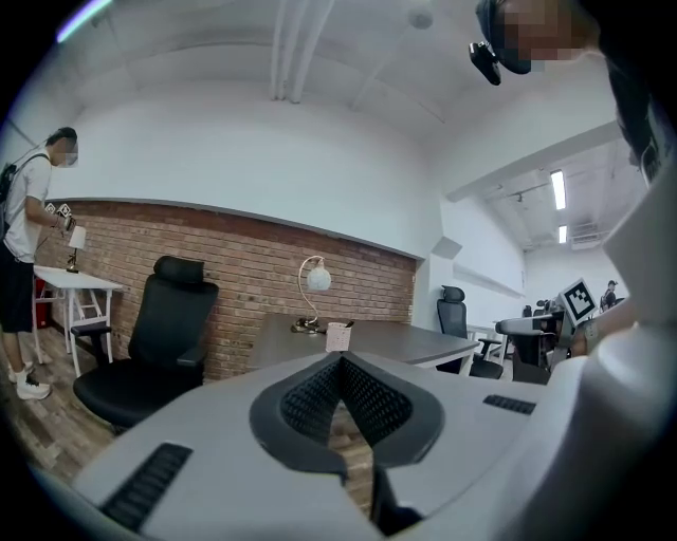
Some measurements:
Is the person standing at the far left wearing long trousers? No
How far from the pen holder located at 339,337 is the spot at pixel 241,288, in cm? 85.8 cm.
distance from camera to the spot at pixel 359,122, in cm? 143.3 cm.
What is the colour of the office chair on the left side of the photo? Black
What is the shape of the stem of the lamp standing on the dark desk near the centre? The stem of the lamp is curved, arching over at the top.
